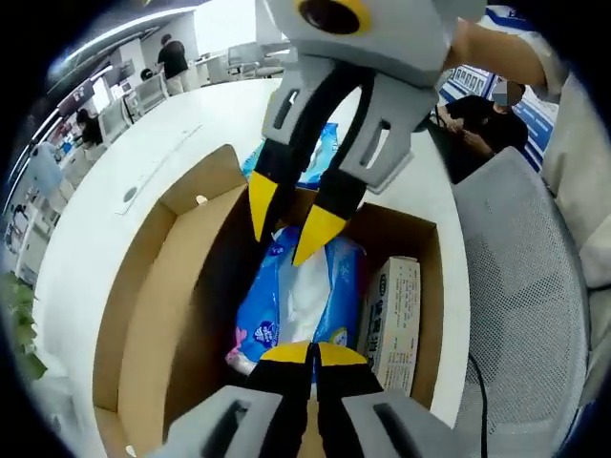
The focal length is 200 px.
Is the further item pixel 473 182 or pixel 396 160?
pixel 473 182

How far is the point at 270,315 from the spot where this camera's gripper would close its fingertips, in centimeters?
3.2

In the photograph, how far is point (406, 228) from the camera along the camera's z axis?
0.143 m

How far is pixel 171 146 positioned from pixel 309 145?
1.439ft

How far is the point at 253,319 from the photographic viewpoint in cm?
13.6

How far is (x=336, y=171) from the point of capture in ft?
0.314

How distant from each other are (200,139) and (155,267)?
1.018 ft

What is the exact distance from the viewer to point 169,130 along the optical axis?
381mm

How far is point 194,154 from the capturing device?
31.0 centimetres

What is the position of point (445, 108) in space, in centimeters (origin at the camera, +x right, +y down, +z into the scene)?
(82.9, -90.1, 83.8)

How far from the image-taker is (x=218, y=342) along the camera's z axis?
0.130 meters

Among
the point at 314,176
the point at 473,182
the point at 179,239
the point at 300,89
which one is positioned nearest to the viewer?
the point at 300,89

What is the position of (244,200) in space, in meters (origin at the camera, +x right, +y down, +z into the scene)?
(-0.054, -0.038, 0.146)

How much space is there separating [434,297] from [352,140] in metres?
0.112

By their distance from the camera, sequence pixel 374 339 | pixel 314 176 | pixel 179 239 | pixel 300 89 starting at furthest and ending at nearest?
pixel 314 176
pixel 179 239
pixel 374 339
pixel 300 89

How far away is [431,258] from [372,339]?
0.249 ft

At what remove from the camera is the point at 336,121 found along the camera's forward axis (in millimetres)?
369

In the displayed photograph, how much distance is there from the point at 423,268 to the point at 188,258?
18.2 centimetres

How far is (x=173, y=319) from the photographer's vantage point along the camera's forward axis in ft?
0.330

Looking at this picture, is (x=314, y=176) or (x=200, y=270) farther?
(x=314, y=176)

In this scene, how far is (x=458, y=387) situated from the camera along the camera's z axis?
0.144 meters

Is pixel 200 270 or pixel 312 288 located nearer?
pixel 200 270

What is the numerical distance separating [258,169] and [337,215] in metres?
0.055

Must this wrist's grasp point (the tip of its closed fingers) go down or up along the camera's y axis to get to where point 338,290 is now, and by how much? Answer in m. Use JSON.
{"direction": "up", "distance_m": 0.021}

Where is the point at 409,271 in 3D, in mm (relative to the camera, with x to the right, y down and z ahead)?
(72, 17, 143)

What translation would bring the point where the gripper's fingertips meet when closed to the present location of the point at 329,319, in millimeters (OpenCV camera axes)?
(12, -4, 4)

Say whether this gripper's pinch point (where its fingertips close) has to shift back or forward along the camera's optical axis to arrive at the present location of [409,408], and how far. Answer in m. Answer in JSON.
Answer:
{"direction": "back", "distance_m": 0.079}
